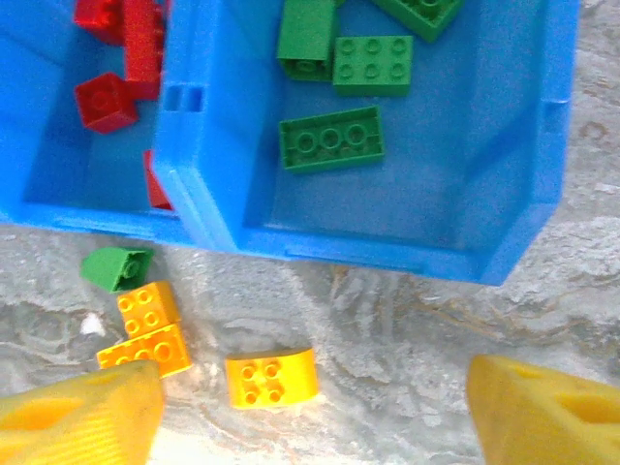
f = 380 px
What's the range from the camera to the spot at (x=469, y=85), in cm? 24.6cm, roughly.
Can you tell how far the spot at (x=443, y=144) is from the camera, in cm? Roughly 24.8cm from the viewpoint.
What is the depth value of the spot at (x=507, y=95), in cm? I'd say 17.7cm.
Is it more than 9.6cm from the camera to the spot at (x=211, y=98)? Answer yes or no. Yes
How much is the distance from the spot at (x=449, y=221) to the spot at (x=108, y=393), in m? approx 0.218m
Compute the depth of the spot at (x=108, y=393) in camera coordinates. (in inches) Roughly 2.8in.
